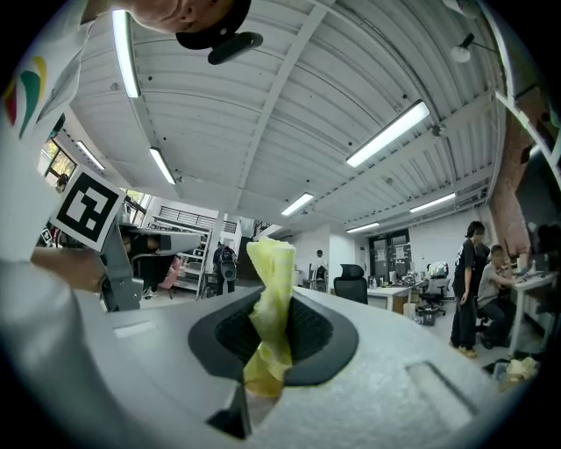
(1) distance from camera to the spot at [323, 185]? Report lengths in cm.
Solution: 276.2 centimetres
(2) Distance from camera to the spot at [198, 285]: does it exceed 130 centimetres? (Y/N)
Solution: Y
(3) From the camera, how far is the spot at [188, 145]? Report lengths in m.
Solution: 1.939 metres
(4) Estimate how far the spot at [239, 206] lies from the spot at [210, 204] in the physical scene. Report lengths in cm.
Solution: 95.6 centimetres
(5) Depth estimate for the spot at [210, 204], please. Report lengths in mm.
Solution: 4037 millimetres
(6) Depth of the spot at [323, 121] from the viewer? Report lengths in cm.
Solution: 144.4 centimetres
